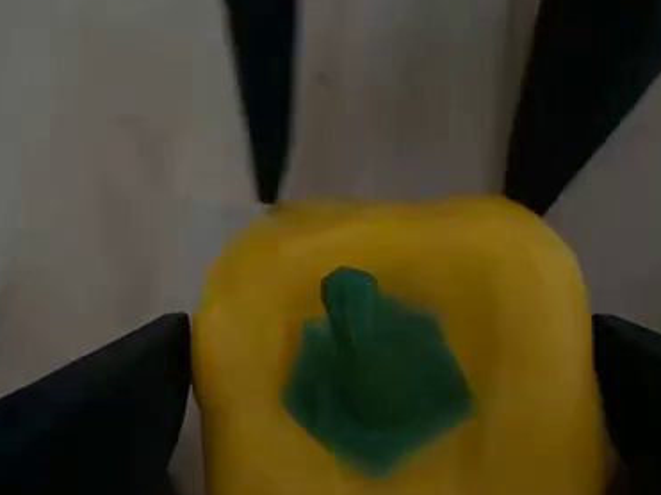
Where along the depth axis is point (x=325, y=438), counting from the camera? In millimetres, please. Approximately 93 mm
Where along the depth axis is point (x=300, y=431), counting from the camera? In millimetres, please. Approximately 94 mm
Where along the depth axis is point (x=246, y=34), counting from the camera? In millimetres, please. Approximately 98 mm
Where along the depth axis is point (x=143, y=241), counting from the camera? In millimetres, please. Approximately 170 mm
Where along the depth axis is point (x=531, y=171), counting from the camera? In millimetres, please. Approximately 127 mm
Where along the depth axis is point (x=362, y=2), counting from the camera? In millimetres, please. Approximately 174 mm
